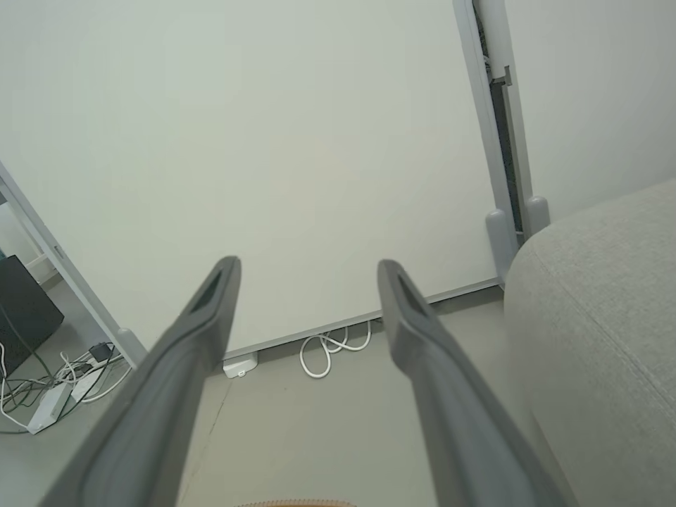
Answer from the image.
[INFO] the point at 187,144 depth from viewpoint: 66 centimetres.
[INFO] Distance (the point at 124,147, the point at 669,39): 101 centimetres.
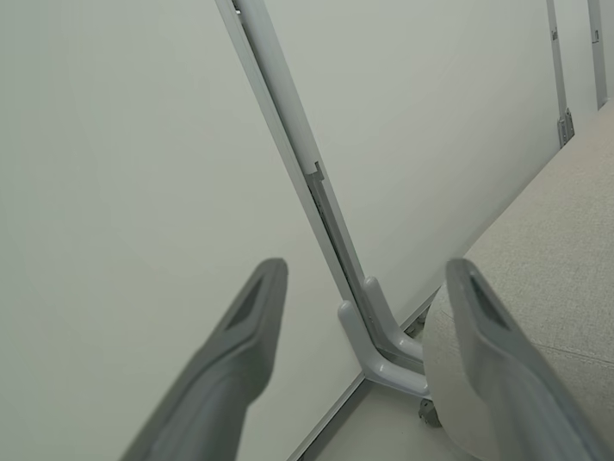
[INFO] the point at 531,33 depth from viewpoint: 121 centimetres.
[INFO] Distance (the point at 391,228, the point at 531,33): 86 centimetres.
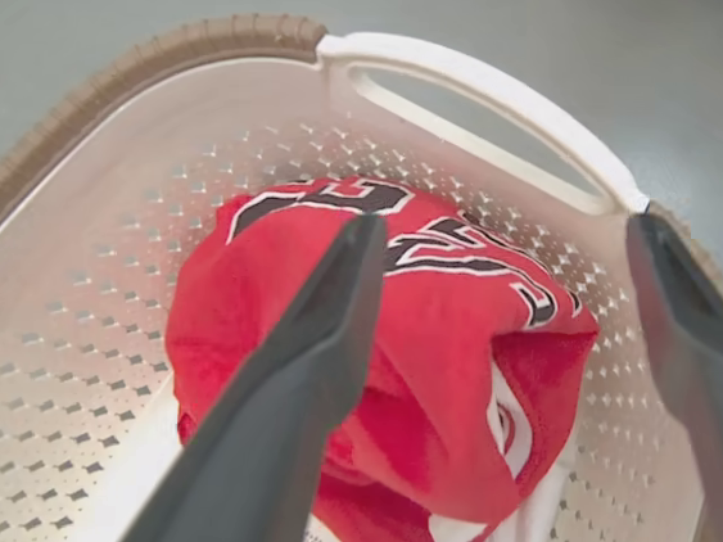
[INFO] the point at 407,428 depth from viewpoint: 19 centimetres.
[INFO] Distance (the point at 613,317, the point at 407,428): 8 centimetres.
